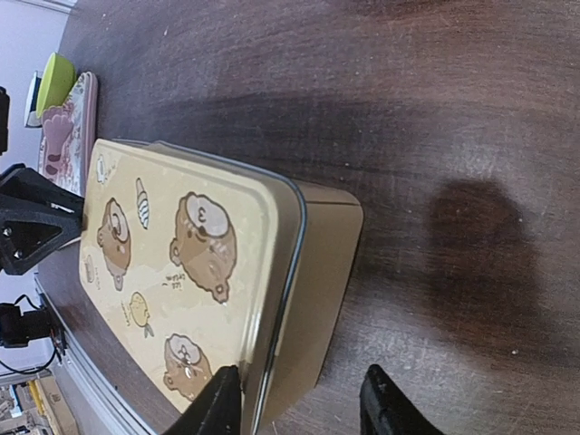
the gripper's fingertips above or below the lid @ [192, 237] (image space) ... below
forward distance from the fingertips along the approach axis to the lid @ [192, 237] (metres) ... 0.03
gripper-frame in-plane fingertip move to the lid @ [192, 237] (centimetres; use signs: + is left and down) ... [4, -4]
